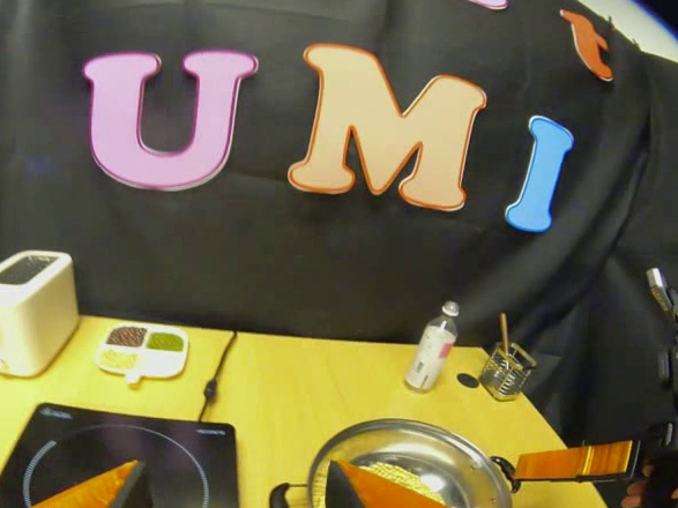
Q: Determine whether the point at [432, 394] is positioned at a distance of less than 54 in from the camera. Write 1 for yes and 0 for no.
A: 1
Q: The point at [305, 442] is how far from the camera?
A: Relative to the camera, the point at [305, 442] sits at a depth of 17.8 in.
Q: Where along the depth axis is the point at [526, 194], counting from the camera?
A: The depth of the point at [526, 194] is 29.0 in.
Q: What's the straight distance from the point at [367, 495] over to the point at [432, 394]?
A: Measured point to point, the point at [367, 495] and the point at [432, 394] are 23.1 in apart.
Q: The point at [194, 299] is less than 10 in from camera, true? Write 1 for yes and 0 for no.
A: 0
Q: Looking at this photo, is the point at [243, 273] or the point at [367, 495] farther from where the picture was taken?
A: Measured from the camera, the farther of the point at [243, 273] and the point at [367, 495] is the point at [243, 273].
